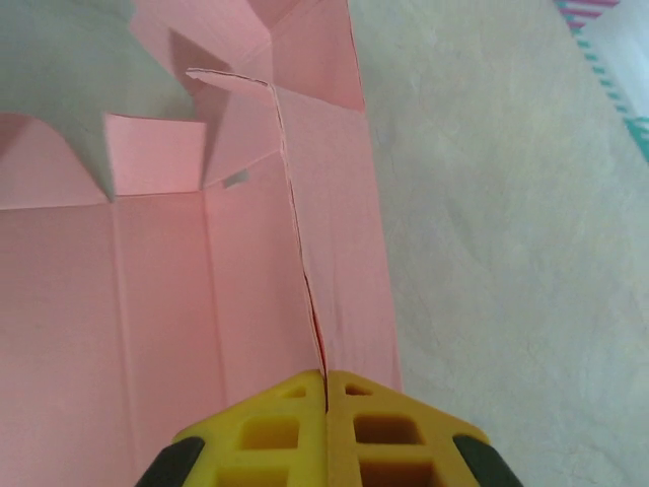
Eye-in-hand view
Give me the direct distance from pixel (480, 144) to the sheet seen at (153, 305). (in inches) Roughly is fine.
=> I'd say 8 in.
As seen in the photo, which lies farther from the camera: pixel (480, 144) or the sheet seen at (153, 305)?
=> Pixel (480, 144) is the more distant one.
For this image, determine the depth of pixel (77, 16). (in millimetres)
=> 180 mm.
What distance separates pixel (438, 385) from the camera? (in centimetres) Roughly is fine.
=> Around 23 cm.
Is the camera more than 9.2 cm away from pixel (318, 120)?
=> yes
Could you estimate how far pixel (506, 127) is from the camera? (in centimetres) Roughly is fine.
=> Its depth is about 27 cm.
